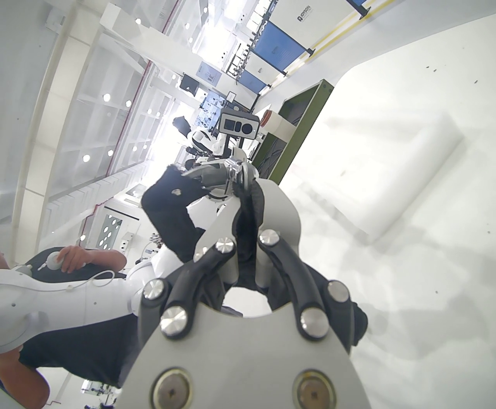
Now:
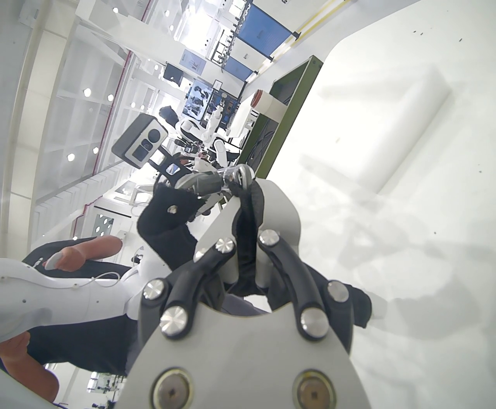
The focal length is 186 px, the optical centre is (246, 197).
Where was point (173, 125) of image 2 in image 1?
[185, 135]
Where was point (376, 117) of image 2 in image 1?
[382, 155]
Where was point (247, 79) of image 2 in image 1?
[260, 92]
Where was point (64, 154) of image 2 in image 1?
[80, 155]
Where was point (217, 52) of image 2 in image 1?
[232, 65]
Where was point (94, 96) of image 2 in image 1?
[113, 101]
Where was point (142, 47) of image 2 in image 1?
[162, 57]
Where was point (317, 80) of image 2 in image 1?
[326, 105]
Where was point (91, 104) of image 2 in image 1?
[109, 109]
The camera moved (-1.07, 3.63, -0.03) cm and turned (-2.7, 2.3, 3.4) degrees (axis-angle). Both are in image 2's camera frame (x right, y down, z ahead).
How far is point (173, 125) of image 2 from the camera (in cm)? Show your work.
Same point in image 1: (185, 135)
Lens distortion: small
With the camera's turn undone = (185, 135) rotated by (2.7, -2.3, -3.4) degrees = (172, 128)
Disparity in y = 128 − 125 = 3 px, too small to triangulate
Depth by eye ≈ 225.7 cm
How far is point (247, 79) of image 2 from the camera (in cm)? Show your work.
Same point in image 1: (260, 92)
Lens distortion: small
With the camera's turn undone = (260, 92) rotated by (2.7, -2.3, -3.4) degrees = (246, 80)
Disparity in x = 246 − 247 = -1 px, too small to triangulate
Depth by eye ≈ 553.9 cm
